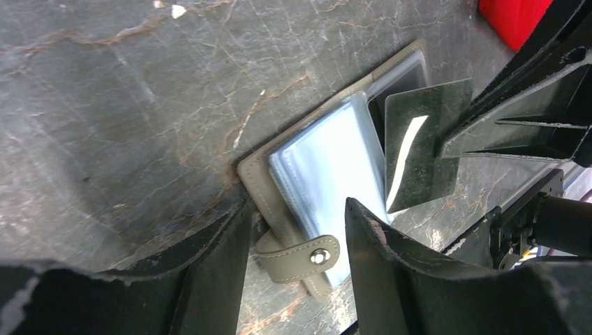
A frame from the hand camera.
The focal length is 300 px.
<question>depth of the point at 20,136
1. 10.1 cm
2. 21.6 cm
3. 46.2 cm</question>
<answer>1.</answer>
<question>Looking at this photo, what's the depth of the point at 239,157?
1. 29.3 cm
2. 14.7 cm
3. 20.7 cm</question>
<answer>2.</answer>
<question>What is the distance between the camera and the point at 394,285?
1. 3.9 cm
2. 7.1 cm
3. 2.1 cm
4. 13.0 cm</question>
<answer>2.</answer>
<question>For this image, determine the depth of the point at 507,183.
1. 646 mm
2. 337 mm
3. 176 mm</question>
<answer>2.</answer>
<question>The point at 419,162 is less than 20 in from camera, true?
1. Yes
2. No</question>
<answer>1.</answer>
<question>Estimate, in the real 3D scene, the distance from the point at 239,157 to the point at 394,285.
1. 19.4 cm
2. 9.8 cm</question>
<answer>2.</answer>
